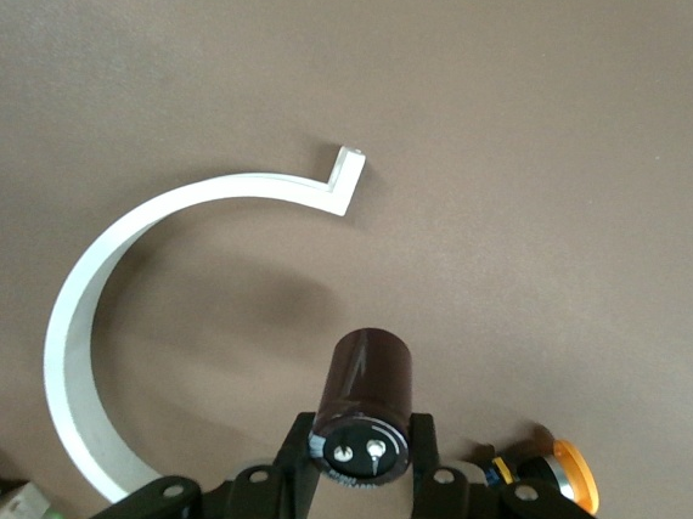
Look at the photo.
[request] The capacitor — how long is it (inches)?
[reply] The estimate for the length of the capacitor is 2.1 inches.
[request] What's the grasp width for the capacitor (inches)?
[reply] For the capacitor, the width is 1.1 inches.
[request] Give me the range from the camera to the orange cap. I need it in inches.
[reply] In camera coordinates, the orange cap has a depth of 9.3 inches.
[request] Distance from camera: which is greater, the capacitor or the white curved bracket?
[reply] Between the capacitor and the white curved bracket, the more distant from the lens is the white curved bracket.
[request] From the orange cap seen at x=581, y=475, how far is the white curved bracket seen at x=85, y=322 (inches)?
[reply] The real-world distance between the orange cap and the white curved bracket is approximately 9.3 inches.
